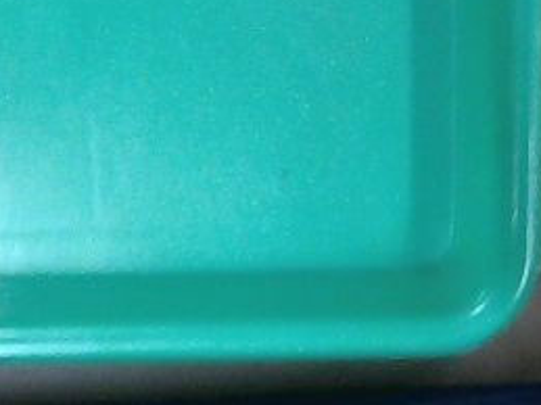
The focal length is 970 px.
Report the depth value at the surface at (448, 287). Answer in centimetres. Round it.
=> 29
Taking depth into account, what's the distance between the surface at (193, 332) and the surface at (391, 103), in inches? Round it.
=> 4
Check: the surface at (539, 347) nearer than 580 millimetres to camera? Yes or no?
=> Yes.
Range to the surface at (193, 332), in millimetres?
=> 291
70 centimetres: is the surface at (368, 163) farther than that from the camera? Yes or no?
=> No.
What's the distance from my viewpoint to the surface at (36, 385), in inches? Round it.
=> 13
